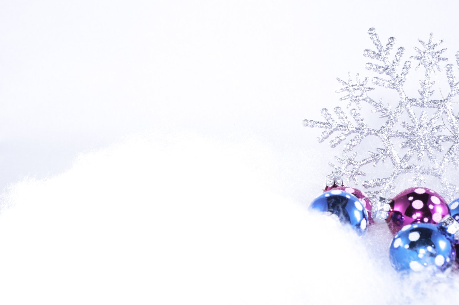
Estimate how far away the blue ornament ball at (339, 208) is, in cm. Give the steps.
Edge pixels: (314, 198), (367, 226)
Physical span ≈ 3.0 cm
Apparent span = √((367 - 314)² + (226 - 198)²) = 60 px
Focal length ≈ 750 px
Depth = focal length × physical span / apparent span = 750 × 3.0 / 60 = 37.5 cm
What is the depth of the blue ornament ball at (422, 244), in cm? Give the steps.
Edge pixels: (389, 250), (454, 250)
Physical span ≈ 3.0 cm
Apparent span = 454 - 389 = 65 px
Depth = focal length × physical span / apparent span = 750 × 3.0 / 65 = 34.6 cm
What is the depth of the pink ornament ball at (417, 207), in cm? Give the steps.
Edge pixels: (385, 220), (448, 204)
Physical span ≈ 3.3 cm
Apparent span = √((448 - 385)² + (220 - 204)²) = 65 px
Depth = focal length × physical span / apparent span = 750 × 3.3 / 65 = 38.1 cm
